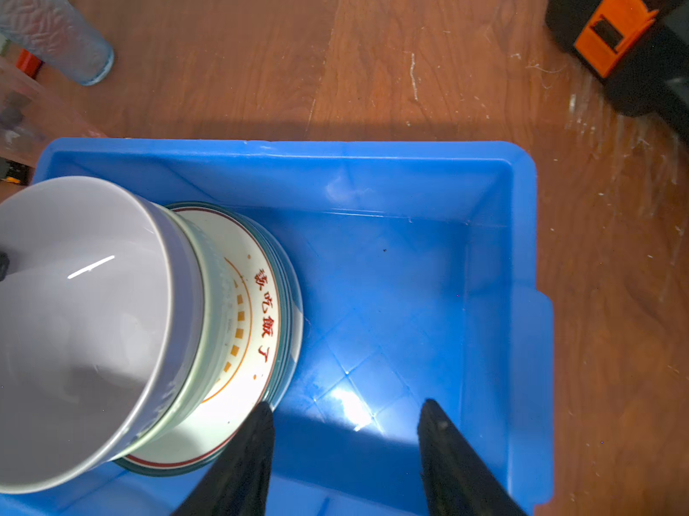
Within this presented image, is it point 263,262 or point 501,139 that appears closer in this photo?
point 263,262

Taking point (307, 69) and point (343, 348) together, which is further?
point (307, 69)

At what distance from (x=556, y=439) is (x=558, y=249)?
134 mm

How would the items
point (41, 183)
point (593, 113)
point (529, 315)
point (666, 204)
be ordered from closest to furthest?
point (529, 315) < point (41, 183) < point (666, 204) < point (593, 113)

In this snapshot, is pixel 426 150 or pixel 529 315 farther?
pixel 426 150

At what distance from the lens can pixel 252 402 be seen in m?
0.214

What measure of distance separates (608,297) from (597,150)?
11.6 cm

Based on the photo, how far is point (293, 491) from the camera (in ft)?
0.738

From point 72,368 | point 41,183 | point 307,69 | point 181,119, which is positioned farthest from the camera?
point 181,119

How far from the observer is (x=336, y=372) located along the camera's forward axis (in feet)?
0.813

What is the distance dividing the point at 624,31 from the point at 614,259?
0.156 m

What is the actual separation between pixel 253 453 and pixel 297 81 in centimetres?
33.8

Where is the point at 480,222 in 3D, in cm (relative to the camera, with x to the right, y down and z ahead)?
(10.0, -2.5, 21.2)

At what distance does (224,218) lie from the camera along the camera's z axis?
0.246 metres

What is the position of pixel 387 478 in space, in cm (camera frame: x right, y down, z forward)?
(3.3, 15.9, 22.6)

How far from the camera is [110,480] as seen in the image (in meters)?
0.207

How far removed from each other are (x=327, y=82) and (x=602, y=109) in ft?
0.844

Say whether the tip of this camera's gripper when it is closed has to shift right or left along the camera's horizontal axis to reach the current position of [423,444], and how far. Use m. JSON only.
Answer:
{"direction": "right", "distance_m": 0.026}

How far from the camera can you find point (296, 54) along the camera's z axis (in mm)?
326

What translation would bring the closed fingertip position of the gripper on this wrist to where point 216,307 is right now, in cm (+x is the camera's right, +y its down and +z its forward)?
(-7.9, -2.0, 8.7)

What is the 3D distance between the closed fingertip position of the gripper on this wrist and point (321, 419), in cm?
16.8

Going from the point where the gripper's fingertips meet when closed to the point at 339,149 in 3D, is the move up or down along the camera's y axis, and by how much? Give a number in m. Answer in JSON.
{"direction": "up", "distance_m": 0.113}

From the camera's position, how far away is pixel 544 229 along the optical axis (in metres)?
0.240

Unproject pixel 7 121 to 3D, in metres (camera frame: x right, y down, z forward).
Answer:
(-0.303, -0.116, 0.257)

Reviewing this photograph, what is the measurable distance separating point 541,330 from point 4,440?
0.277 m

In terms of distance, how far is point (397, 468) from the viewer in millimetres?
226

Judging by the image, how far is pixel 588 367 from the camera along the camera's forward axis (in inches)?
8.53
